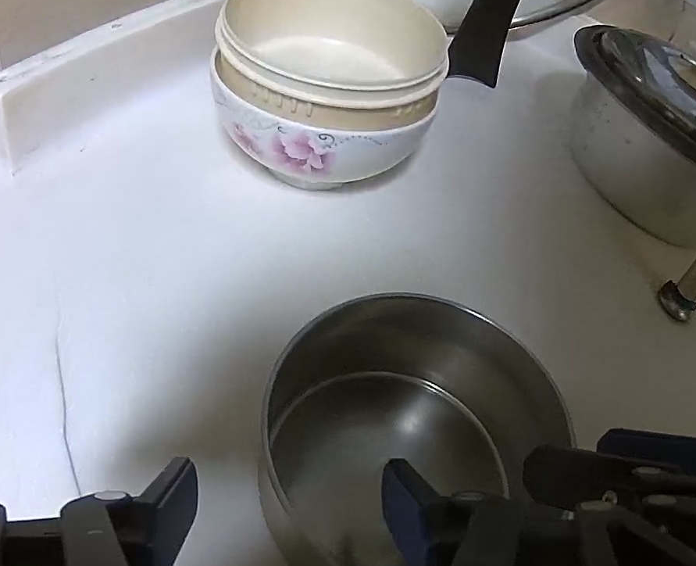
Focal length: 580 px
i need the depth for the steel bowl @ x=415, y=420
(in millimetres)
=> 236
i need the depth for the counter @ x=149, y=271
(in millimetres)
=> 262
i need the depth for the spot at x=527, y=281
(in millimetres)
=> 313
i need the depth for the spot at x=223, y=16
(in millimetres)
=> 252
